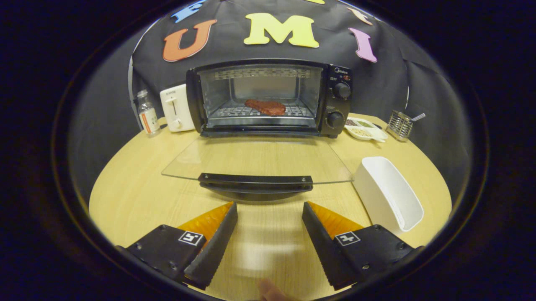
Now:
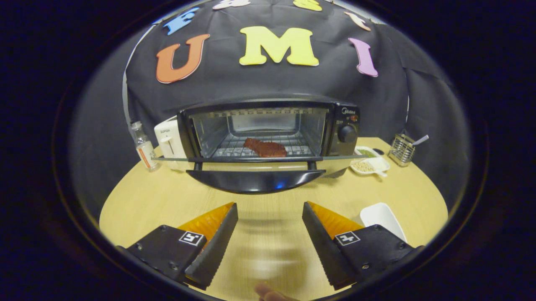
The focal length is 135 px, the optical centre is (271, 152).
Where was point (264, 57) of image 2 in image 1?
[267, 38]
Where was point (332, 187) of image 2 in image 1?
[331, 145]
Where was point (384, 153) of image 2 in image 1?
[382, 128]
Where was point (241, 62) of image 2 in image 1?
[245, 41]
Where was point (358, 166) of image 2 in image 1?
[355, 131]
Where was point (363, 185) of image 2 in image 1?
[361, 148]
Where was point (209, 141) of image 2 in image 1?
[211, 99]
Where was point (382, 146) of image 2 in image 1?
[381, 123]
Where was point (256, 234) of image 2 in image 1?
hidden
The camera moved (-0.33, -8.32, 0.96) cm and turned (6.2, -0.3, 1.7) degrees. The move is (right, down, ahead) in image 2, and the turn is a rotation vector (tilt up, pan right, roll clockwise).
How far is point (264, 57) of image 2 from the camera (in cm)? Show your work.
In image 1: (267, 38)
Lens distortion: too large to triangulate
Estimated depth ≈ 43.7 cm
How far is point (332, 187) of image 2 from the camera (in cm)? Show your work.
In image 1: (331, 145)
Lens distortion: too large to triangulate
Estimated depth ≈ 27.7 cm
